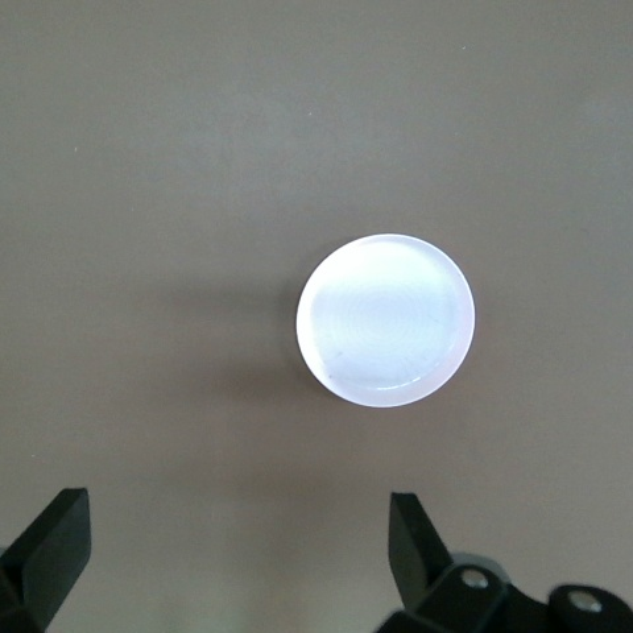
Input: distance from camera to the pale pink plate at (x=387, y=321) (centimeters)?
Output: approx. 54.8 cm
Input: As seen by the hand camera, should the hand move up or down to line up on the pale pink plate at (x=387, y=321)?
Output: up
Input: How far do the fingertips need to slide left or right to match up with the pale pink plate at (x=387, y=321) (centimeters)?
Output: right by 13.2 cm
